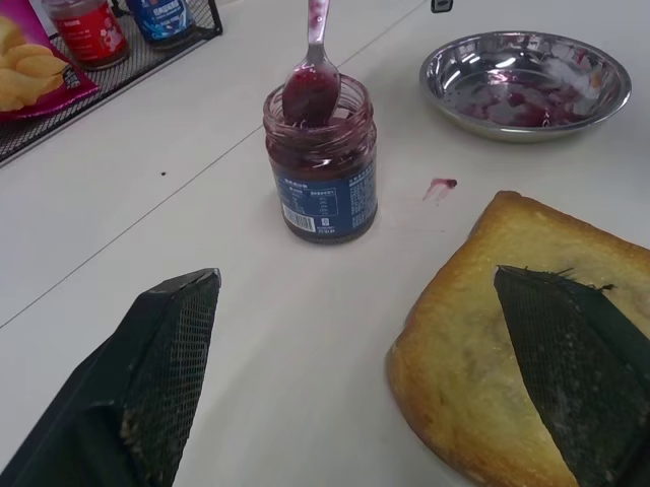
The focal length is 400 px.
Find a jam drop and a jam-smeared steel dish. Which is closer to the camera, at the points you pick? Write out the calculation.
Jam drop: at (452, 184), depth: about 26.0 cm
Jam-smeared steel dish: at (524, 80), depth: about 31.9 cm
Compare the depths: 26.0 < 31.9
Answer: jam drop
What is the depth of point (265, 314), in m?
0.214
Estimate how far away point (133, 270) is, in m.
0.244
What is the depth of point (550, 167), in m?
0.259
